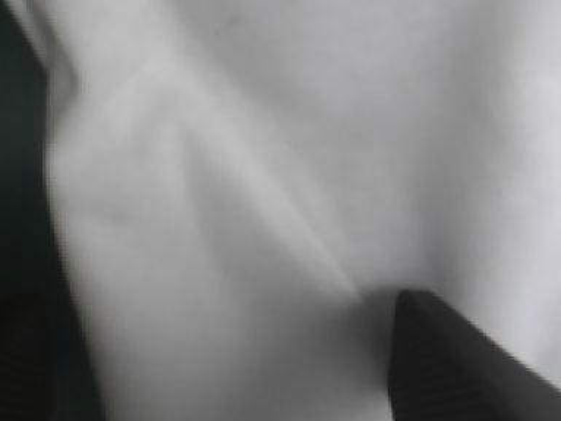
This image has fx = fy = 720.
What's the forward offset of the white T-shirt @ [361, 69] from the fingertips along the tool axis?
16 mm

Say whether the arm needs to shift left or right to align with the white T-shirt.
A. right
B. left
A.

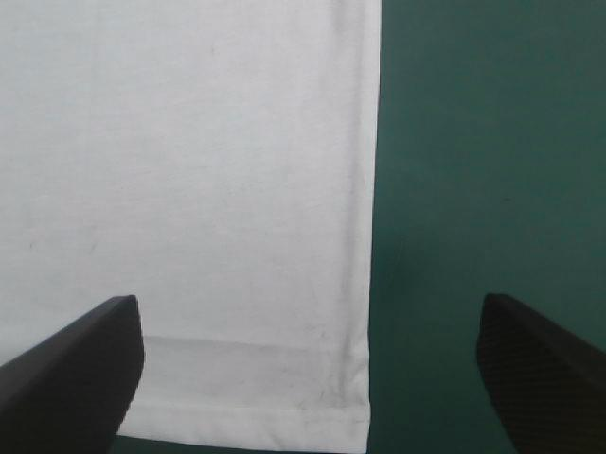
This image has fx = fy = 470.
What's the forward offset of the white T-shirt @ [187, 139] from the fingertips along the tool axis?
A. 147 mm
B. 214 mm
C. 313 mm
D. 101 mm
A.

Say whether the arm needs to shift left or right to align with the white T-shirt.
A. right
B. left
B.

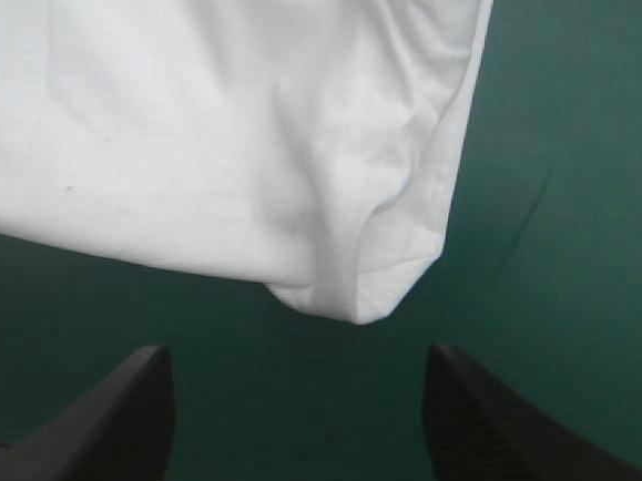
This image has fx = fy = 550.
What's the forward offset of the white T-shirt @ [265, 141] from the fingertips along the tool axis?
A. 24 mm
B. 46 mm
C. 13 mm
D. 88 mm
D.

